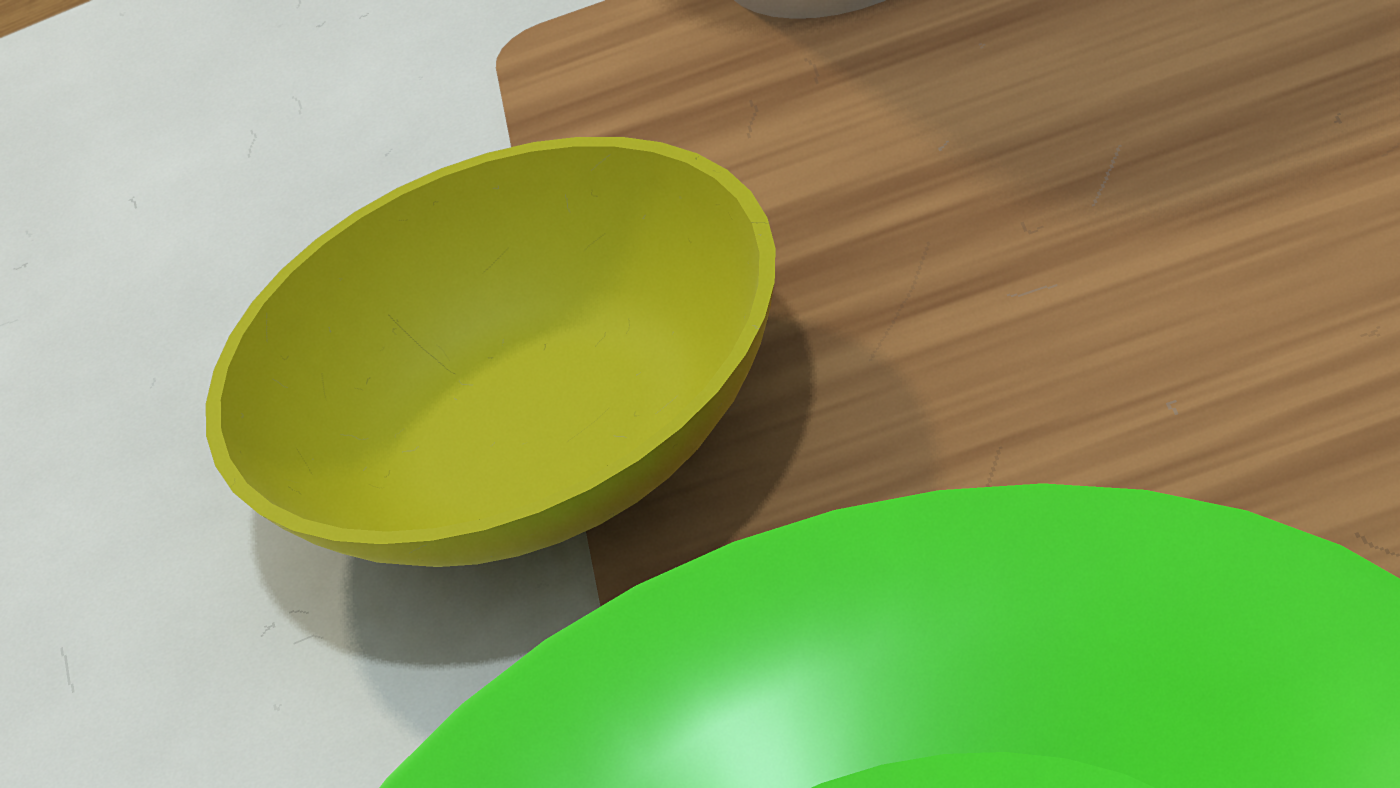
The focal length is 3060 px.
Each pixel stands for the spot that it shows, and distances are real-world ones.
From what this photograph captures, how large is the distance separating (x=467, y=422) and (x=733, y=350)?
7.1 cm

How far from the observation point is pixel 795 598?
0.501m

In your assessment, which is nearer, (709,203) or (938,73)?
(709,203)

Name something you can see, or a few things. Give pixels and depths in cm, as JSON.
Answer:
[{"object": "bowl", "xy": [496, 352], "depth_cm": 59.4}]

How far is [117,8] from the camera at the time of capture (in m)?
0.751

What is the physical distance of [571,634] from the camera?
1.655ft

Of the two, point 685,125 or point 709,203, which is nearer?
point 709,203

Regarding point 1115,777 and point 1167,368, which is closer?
point 1115,777

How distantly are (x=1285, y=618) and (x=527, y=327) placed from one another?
185mm

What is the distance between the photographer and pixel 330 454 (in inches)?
22.68

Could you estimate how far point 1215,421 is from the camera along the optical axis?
0.526 m

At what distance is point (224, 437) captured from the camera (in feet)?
1.828

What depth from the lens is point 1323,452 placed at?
0.512m

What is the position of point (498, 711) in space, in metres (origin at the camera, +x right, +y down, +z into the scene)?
(-0.033, 0.052, 0.498)

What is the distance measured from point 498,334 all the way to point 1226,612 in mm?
179

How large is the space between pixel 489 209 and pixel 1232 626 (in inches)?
7.59

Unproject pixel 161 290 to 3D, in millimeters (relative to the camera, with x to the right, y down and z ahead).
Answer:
(-115, -22, 654)

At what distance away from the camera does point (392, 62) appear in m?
0.694
